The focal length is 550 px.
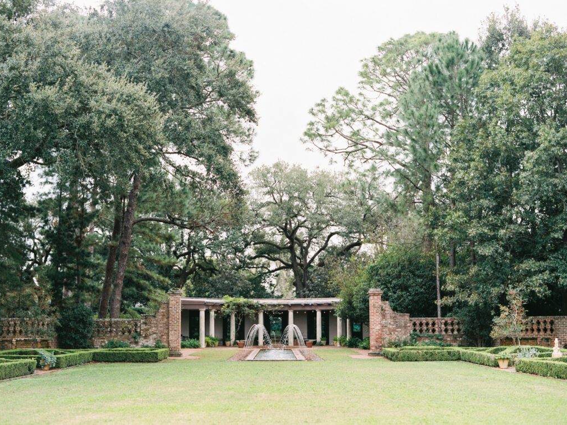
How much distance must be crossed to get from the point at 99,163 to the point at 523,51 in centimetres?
1481

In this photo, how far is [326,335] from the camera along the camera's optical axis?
35532mm

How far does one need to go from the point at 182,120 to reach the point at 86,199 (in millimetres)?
6522

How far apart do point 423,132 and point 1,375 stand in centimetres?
1631

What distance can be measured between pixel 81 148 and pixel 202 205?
343 inches

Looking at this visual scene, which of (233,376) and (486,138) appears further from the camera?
(486,138)

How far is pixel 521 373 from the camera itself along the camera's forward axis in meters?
13.5

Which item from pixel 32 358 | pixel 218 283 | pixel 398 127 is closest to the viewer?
pixel 32 358

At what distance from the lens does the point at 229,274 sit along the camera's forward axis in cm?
3565

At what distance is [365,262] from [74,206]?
15.2 m

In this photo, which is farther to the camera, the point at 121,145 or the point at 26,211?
the point at 26,211

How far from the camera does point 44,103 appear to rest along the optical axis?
45.6ft

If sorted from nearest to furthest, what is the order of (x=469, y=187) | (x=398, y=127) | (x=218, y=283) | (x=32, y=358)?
(x=32, y=358) → (x=469, y=187) → (x=398, y=127) → (x=218, y=283)

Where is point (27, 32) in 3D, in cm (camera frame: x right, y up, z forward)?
(-700, 494, 1494)

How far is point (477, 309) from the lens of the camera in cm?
1983

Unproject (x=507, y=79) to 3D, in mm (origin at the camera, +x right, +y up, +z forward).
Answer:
(7868, 4658, 19176)

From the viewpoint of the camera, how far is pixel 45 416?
24.8ft

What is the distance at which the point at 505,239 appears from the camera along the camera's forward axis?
59.3 feet

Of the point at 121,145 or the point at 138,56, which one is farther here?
the point at 138,56

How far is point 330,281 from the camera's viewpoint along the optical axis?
33.1 meters

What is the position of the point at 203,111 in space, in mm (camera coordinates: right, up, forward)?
(-3307, 4180, 22498)

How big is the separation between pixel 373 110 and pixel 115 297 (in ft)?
46.6

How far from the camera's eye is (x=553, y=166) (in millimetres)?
17833
